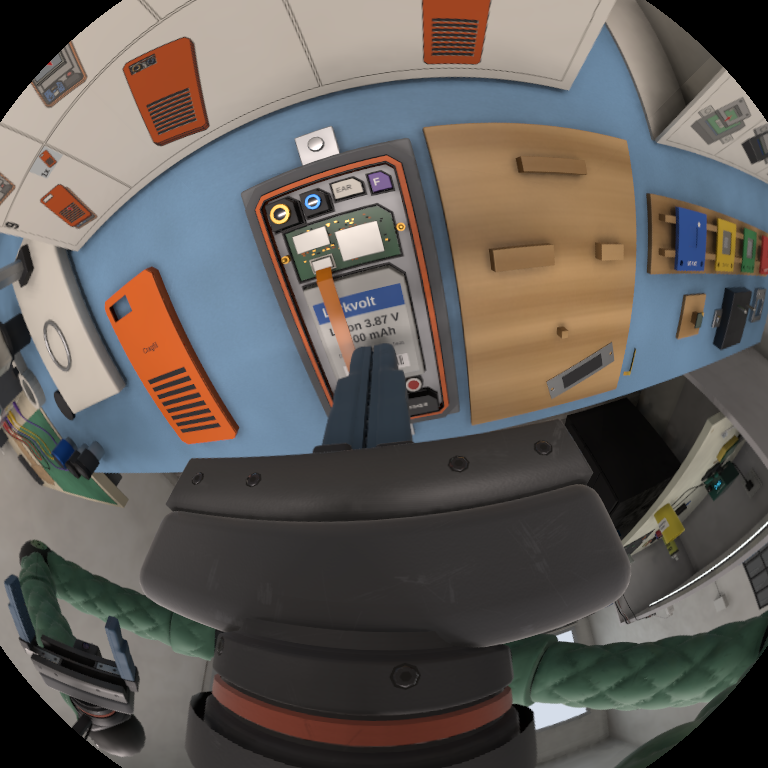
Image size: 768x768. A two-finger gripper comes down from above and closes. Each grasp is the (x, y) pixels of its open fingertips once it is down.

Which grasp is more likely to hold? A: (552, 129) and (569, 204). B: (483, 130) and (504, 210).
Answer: A

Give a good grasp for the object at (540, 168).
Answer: [[546, 142], [554, 189]]

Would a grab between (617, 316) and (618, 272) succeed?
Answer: No

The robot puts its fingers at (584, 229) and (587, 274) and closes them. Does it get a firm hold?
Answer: No

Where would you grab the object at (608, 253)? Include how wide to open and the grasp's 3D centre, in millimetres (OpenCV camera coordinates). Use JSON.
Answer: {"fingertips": [[606, 227], [606, 272]], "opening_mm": 35, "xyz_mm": [162, -97, 141]}

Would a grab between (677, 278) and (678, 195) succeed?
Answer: Yes

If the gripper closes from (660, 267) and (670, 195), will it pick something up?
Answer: Yes

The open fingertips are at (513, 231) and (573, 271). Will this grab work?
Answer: No

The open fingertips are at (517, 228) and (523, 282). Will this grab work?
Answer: Yes

